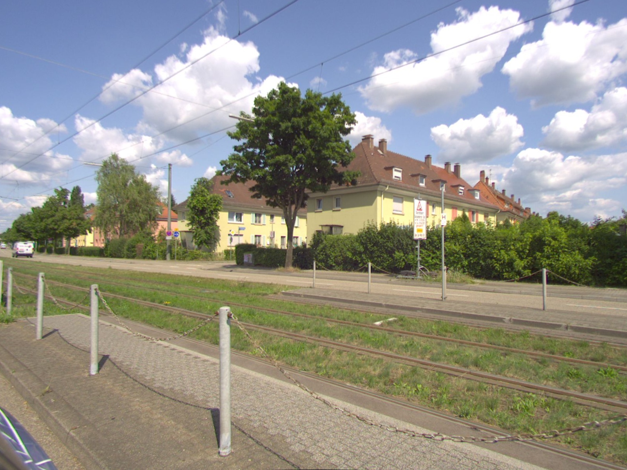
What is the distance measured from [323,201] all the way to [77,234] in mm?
61790

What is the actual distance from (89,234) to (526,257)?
75066mm

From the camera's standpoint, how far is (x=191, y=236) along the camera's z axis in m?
49.0

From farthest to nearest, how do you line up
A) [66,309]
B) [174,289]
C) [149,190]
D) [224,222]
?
1. [149,190]
2. [224,222]
3. [174,289]
4. [66,309]

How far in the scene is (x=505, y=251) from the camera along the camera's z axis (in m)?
19.1

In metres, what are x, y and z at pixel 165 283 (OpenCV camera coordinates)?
(-6.65, 2.13, 17.77)

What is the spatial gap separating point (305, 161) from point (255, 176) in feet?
12.1

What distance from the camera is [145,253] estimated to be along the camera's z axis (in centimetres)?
4931

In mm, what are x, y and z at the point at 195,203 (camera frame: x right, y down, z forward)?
(-12717, -3312, 42542)

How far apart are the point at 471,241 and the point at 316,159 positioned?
9.70m

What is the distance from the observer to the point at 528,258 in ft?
60.5

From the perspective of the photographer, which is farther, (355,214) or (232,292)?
(355,214)

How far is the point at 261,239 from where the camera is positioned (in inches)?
2030

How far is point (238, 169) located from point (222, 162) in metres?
1.57

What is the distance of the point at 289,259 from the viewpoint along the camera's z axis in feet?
85.7

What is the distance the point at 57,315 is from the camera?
339 inches

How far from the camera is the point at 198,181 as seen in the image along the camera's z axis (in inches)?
1751

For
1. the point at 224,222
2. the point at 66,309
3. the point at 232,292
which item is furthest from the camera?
the point at 224,222

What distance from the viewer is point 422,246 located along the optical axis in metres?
22.1

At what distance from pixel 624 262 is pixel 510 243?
4.41 metres

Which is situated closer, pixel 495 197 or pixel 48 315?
pixel 48 315

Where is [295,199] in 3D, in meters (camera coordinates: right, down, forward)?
(-1.17, -2.26, 25.69)
